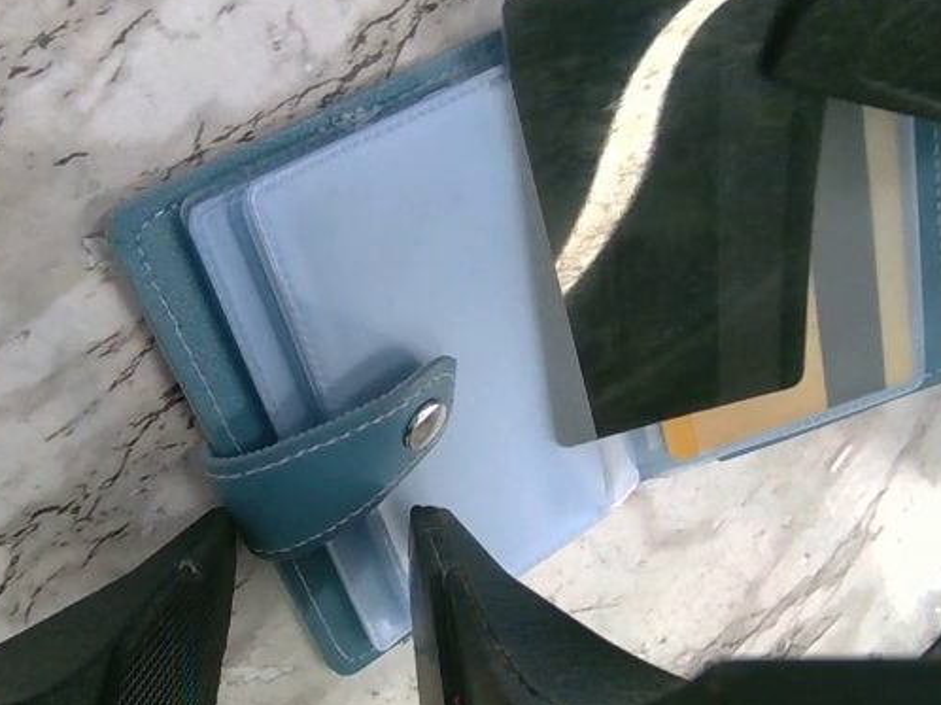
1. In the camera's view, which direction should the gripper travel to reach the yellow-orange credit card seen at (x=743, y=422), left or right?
right
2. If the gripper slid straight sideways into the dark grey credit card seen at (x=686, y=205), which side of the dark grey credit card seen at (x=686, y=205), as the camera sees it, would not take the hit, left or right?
right
